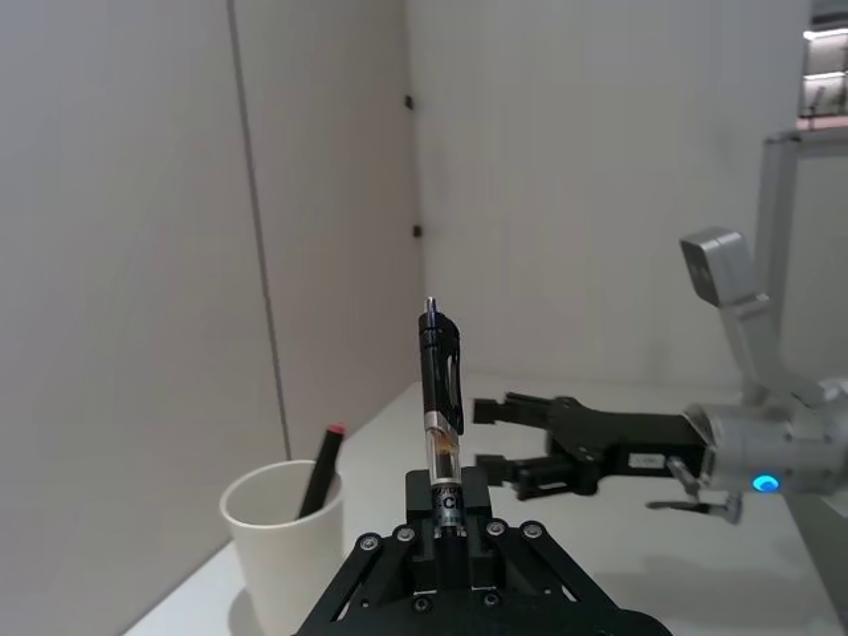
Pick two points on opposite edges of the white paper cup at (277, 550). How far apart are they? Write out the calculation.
Actual span: about 6.9 cm
Edge pixels: (241, 563), (343, 529)
Span in the image = sqrt((343 - 241)^2 + (563 - 529)^2) = 108 px
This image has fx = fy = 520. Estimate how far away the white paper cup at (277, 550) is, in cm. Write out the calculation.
Depth = focal length * actual span / span in the image = 520 * 6.9 / 108 = 33.2 cm
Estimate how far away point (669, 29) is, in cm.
69.3
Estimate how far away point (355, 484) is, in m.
0.578
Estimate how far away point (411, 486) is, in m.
0.162
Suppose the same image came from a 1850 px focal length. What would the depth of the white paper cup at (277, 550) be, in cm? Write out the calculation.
Depth = focal length * actual span / span in the image = 1850 * 6.9 / 108 = 118.2 cm
